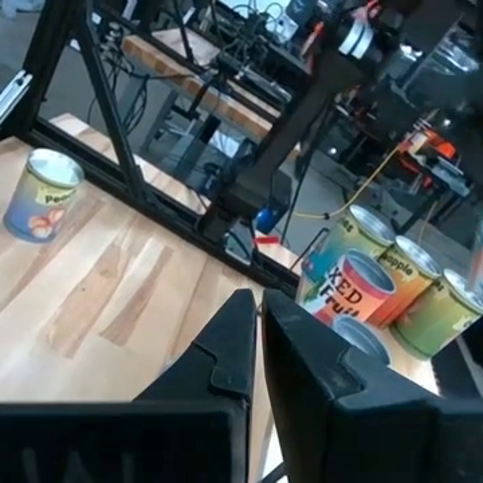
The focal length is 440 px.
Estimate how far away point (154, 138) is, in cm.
258.0
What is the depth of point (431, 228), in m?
4.992
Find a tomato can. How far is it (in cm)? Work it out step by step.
Position in the image: (354, 287)
Edge pixels: (327, 272), (369, 314)
Span in pixels = sqrt((369 - 327)^2 + (314 - 272)^2) = 59 px
Real span: about 5.7 cm
Distance = focal length * real span / span in pixels = 440 * 5.7 / 59 = 42.5 cm
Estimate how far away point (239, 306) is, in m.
0.094
